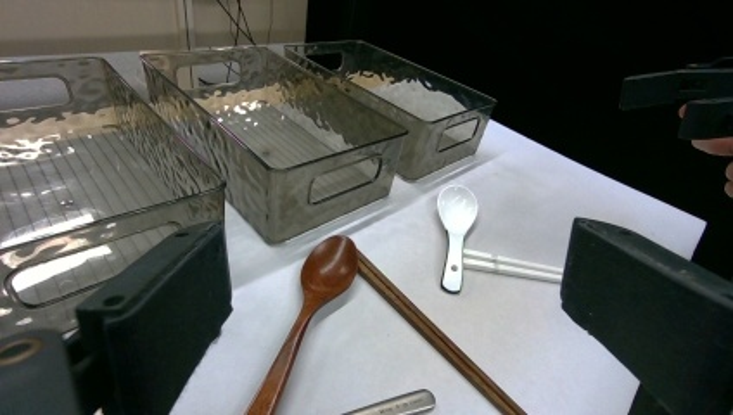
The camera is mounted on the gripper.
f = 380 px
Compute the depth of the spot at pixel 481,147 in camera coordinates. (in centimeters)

53.6 centimeters.

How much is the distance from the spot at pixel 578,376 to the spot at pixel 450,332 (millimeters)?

95 millimeters.

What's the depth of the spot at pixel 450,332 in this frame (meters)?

0.277 meters.

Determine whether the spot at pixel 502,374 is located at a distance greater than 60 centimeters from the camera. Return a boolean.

False

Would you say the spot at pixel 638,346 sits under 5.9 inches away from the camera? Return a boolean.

True

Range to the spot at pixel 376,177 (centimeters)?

36.4 centimeters.

